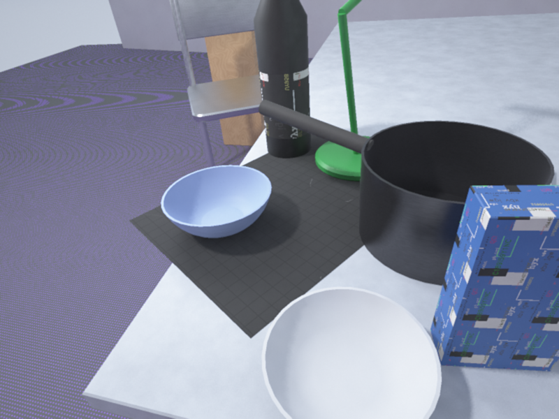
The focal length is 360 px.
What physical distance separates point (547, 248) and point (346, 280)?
0.710 ft

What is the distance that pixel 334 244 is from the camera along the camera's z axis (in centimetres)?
47.1

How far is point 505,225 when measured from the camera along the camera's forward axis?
0.229 metres

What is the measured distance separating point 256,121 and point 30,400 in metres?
1.569

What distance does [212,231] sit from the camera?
451 mm

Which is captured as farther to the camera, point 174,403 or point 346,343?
point 346,343

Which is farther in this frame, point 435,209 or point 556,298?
point 435,209

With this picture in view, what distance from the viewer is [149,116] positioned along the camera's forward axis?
2684 millimetres

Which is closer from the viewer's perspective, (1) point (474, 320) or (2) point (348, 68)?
(1) point (474, 320)

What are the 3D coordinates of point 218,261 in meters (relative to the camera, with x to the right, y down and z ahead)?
(-0.079, 0.068, 0.463)

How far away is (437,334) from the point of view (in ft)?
1.101

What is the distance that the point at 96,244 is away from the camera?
1.486 m

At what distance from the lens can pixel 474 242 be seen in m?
0.250

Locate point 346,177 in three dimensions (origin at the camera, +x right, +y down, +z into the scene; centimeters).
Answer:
(11.0, -5.4, 58.8)

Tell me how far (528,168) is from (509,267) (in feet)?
0.768

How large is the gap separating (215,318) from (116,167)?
6.204 ft

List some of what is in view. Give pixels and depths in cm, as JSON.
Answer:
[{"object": "bowl", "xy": [216, 200], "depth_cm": 56.4}, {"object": "box", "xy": [502, 282], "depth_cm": 25.9}, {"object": "pot", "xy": [427, 170], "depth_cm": 52.9}]

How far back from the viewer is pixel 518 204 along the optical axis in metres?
0.235
